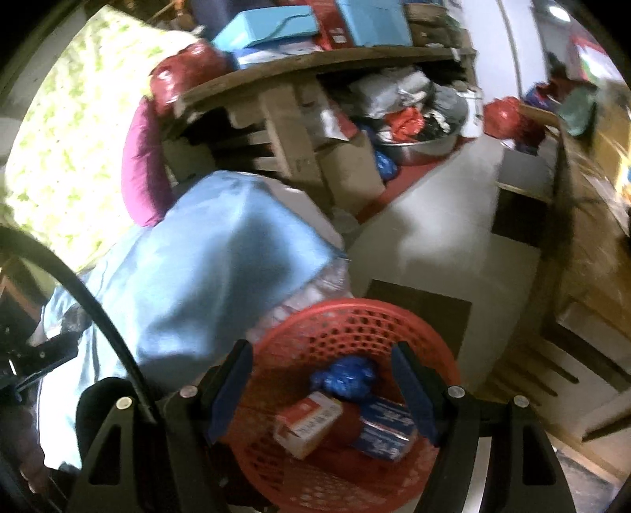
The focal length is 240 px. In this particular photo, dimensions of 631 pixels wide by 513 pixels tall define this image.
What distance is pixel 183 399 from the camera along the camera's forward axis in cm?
6.7

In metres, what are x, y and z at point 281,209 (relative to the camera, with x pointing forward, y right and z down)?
(0.324, -0.053, -0.095)

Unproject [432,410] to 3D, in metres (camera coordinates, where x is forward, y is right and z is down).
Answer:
(0.066, 0.038, 0.044)

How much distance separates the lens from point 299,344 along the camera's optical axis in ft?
0.98

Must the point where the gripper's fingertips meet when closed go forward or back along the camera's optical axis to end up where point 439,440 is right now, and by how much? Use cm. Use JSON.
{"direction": "back", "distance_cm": 7.1}

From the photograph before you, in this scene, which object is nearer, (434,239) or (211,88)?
(211,88)

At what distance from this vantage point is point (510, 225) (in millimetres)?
602

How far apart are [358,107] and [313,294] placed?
962mm

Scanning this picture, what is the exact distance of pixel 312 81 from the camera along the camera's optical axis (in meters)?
0.53

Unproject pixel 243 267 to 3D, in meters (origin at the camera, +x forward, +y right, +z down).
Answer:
(0.296, -0.096, -0.013)

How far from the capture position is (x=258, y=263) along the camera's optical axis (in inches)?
11.84

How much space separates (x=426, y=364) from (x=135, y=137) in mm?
747

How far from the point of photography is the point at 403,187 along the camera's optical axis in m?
1.01

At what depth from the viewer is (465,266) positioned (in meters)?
0.65

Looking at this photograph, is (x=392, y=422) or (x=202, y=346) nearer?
(x=392, y=422)

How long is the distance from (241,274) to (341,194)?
0.66 metres

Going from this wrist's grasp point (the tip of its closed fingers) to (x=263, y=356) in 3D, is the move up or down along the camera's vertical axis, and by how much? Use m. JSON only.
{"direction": "down", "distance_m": 0.057}

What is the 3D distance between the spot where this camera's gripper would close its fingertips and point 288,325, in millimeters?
161

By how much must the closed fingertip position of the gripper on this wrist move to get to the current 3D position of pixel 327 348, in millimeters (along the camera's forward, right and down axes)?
(182, 9, 56)

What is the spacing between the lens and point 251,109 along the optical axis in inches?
19.12

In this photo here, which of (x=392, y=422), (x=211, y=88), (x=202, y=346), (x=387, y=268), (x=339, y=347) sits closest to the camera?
(x=392, y=422)

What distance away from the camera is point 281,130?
1.822 ft

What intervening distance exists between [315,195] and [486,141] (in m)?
1.36

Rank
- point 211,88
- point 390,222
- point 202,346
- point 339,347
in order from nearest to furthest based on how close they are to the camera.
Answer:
point 202,346, point 339,347, point 211,88, point 390,222

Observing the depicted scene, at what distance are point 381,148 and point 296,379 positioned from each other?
1144 millimetres

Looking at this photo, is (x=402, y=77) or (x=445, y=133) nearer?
(x=402, y=77)

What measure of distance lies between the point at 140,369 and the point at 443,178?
126.4cm
